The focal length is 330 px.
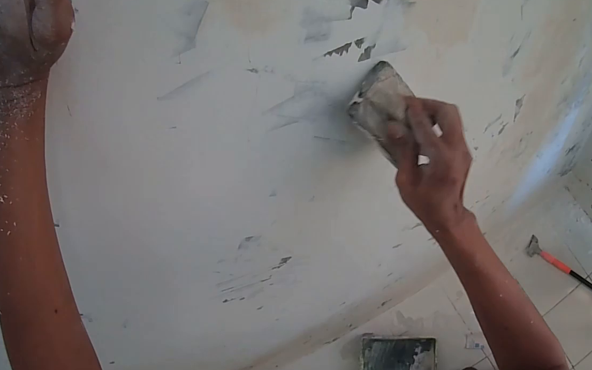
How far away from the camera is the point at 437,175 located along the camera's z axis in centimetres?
28.8

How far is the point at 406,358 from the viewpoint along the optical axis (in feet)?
4.004

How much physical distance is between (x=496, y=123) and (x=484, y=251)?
1.047 feet

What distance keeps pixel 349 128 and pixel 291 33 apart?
143 millimetres

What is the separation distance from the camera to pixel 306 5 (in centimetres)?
23.9

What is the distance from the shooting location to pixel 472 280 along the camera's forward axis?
0.314 meters

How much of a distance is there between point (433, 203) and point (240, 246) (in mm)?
274

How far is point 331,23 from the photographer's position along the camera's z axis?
0.851 feet

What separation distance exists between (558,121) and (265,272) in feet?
2.616

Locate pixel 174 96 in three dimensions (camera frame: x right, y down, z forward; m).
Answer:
(-0.102, -0.072, 0.253)

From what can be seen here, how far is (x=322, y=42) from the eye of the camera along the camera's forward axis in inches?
10.73

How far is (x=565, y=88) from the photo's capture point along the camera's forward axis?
0.525 meters

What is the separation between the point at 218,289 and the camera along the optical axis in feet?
1.754

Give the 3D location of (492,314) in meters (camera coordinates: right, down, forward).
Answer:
(0.217, 0.148, 0.302)

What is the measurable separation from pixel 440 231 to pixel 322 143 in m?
0.163

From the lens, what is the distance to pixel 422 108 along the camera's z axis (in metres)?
0.301

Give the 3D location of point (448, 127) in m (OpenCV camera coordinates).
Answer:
(0.146, -0.057, 0.293)

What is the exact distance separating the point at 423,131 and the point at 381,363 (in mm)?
1279
